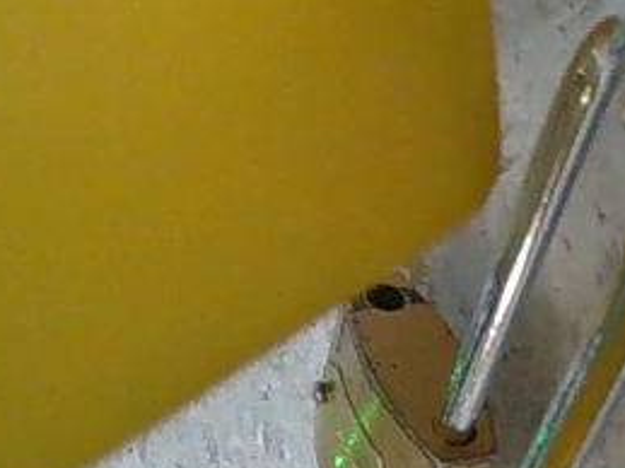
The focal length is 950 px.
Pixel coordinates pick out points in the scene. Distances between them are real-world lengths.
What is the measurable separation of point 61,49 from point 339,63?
1.2cm

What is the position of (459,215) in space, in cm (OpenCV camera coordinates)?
(0.7, -0.1, 4.4)

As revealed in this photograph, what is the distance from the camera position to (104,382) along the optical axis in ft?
0.108

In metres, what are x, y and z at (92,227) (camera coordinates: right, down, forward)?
(-0.007, 0.000, 0.033)

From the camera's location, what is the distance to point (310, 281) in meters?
0.038

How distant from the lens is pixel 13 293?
31 mm

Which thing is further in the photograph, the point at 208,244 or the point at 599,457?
the point at 599,457

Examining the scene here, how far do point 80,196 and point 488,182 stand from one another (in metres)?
0.020

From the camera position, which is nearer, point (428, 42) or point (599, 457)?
point (428, 42)

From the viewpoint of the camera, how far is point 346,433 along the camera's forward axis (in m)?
0.106

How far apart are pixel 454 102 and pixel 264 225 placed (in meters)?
0.012

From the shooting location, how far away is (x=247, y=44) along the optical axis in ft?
0.120

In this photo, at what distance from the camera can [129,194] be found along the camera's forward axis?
3.4 centimetres

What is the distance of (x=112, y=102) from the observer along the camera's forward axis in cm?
3.4

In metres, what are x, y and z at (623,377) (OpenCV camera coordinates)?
(0.032, 0.015, 0.093)

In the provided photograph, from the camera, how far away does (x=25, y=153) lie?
3.2cm

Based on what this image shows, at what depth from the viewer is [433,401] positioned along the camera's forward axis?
10.3 cm
